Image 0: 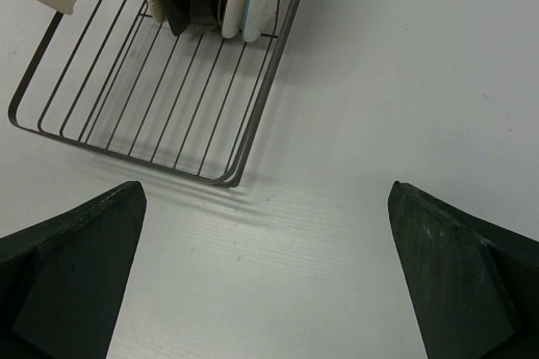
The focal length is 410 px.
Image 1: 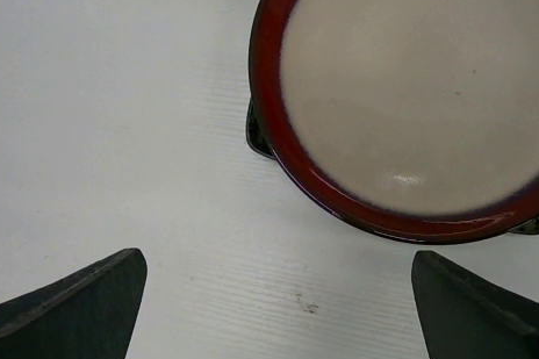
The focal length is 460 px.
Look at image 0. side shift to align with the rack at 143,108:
0.153 m left.
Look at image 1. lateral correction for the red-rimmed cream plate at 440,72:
Right.
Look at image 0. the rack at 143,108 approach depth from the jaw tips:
0.277 m.
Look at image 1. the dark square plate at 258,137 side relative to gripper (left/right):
Left.
